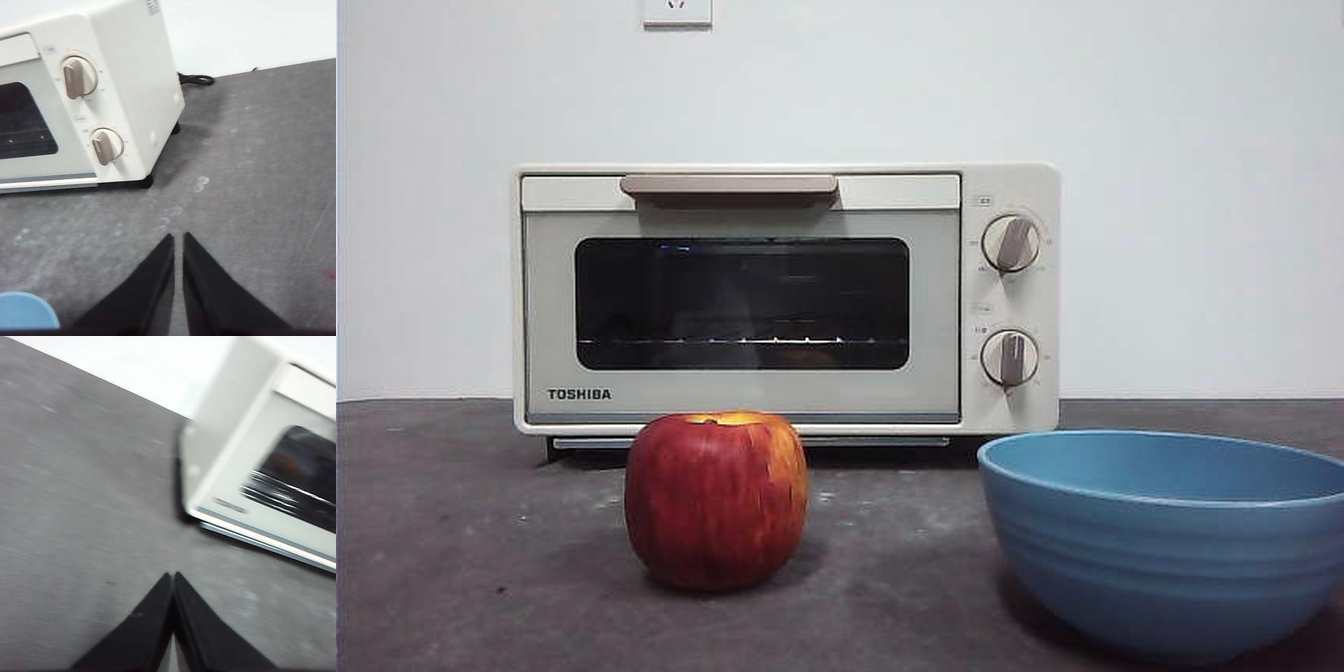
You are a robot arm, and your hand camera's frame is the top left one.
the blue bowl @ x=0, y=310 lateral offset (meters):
left by 0.124
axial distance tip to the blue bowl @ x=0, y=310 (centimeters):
6.5
